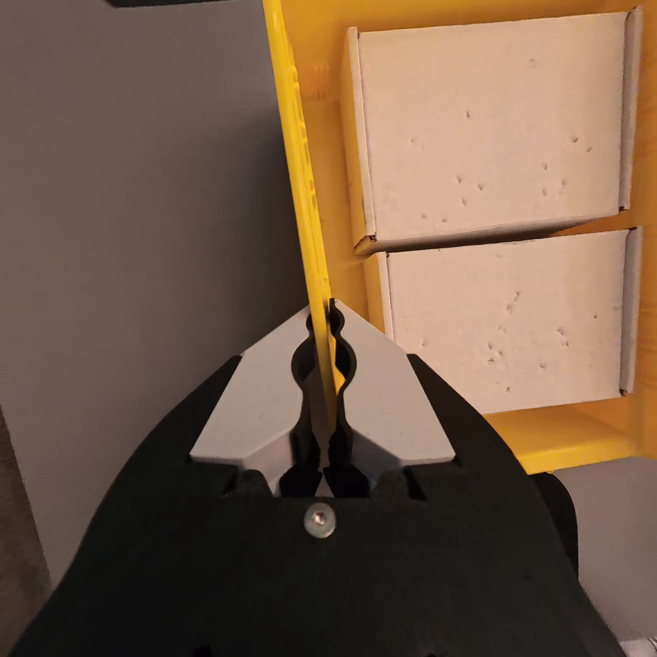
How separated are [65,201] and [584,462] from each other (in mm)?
402

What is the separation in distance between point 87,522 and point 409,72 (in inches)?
15.50

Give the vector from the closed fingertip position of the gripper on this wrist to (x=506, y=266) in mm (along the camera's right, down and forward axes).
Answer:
(105, -22, 8)

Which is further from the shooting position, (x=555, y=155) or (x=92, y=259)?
(x=92, y=259)

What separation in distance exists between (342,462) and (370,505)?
0.578 feet

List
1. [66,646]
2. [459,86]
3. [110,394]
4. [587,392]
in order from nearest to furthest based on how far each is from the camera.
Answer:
[66,646], [459,86], [587,392], [110,394]

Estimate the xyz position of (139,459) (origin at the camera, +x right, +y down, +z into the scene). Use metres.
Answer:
(-0.044, 0.031, 0.064)

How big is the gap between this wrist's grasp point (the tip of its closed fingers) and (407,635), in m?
0.128

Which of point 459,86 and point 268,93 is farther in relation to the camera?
point 268,93

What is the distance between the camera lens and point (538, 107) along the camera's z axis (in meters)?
0.151

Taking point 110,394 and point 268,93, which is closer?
point 268,93

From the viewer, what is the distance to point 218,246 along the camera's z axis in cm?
20.6

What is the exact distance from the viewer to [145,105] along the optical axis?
0.190 m

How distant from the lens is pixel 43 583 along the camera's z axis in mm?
1011

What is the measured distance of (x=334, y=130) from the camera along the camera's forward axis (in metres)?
0.183

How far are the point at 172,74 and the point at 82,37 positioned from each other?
0.197ft

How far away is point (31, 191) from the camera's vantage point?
194 mm

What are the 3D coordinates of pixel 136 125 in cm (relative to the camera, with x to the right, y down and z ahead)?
(-13.4, -14.1, 19.2)

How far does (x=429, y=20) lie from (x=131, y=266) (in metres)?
0.240

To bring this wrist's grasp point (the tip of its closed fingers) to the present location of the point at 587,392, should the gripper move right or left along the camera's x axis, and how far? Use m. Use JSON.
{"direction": "right", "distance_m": 0.163}

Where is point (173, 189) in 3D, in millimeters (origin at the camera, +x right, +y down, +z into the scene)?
(-112, -101, 199)

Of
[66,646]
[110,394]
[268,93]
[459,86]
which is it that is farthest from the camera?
[110,394]

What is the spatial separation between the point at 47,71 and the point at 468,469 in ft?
1.061

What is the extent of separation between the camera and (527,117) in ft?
0.498

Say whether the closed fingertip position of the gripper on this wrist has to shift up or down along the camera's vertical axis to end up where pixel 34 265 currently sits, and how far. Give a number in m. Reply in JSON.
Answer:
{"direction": "up", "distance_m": 0.031}

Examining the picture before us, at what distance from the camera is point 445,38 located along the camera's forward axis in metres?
0.143

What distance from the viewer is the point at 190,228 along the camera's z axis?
0.203 metres
